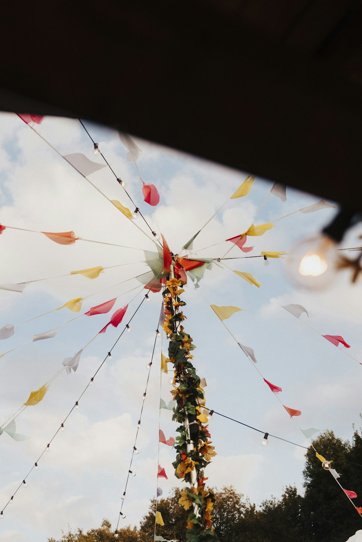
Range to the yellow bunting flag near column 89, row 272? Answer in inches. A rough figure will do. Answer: Approx. 116in.
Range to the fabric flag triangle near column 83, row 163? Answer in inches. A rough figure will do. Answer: Approx. 89in.
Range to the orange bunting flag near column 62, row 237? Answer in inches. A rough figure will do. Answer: Approx. 107in.
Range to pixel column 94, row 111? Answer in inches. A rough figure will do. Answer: Approx. 45in.
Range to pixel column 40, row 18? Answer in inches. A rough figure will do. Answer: Approx. 41in.
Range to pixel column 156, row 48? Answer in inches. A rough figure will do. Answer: Approx. 42in.
